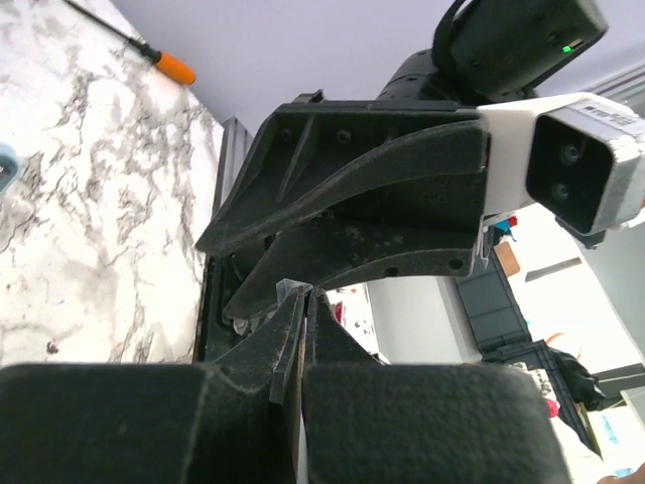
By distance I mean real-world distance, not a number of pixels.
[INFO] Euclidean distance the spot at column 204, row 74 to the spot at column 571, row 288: 2.376 meters
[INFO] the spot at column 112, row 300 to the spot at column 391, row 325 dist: 2.222 meters
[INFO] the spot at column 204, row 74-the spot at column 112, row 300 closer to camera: The spot at column 112, row 300
